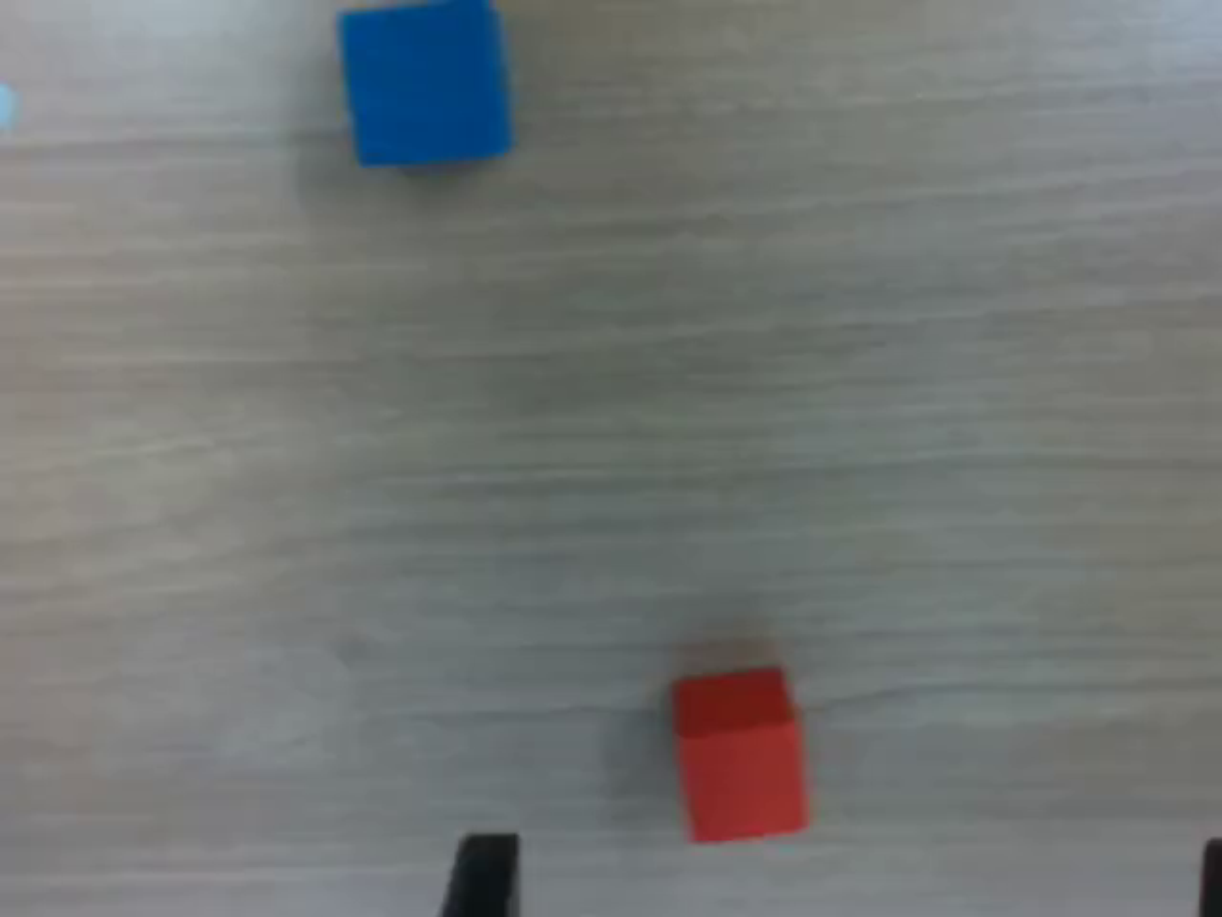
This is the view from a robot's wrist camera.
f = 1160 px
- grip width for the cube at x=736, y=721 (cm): 2.5
